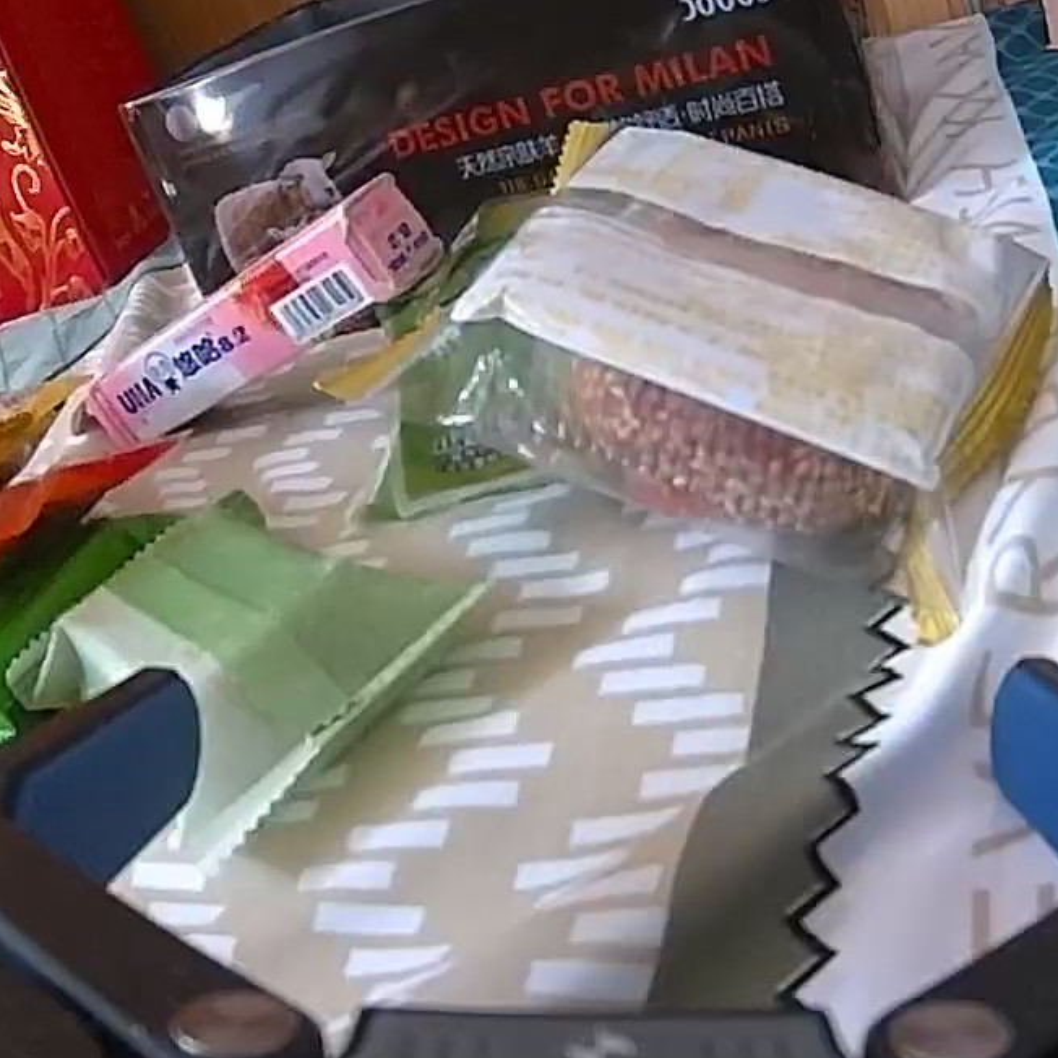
Query: A person stands opposite the camera, facing it. Is 'reach left from the pale green wrapped bar' the right advice for getting the brown round cake?
Result: Yes.
Query: Would pushing the brown round cake away from the pale green wrapped bar send it rightward in this image?
Result: Yes.
Query: Tapping the pink candy box seen at <266, 325> on its right edge sends it which way, toward the centre or away from the centre of the image?
Result: Away from the centre.
